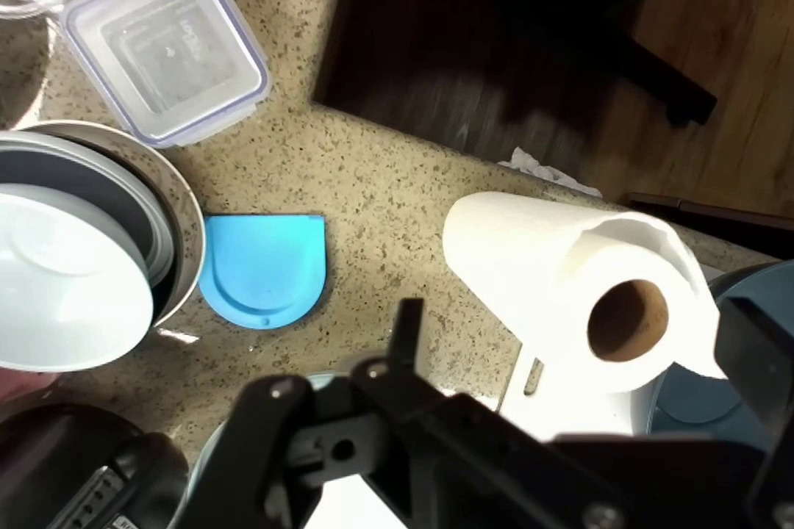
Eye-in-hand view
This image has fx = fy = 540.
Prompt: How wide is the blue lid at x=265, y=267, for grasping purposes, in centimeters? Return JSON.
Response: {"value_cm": 10.4}

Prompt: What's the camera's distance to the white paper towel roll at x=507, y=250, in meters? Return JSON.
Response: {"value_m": 0.318}

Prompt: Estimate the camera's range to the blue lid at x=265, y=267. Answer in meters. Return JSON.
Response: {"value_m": 0.483}

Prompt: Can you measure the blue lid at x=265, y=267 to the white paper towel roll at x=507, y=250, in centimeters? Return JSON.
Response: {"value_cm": 26.6}

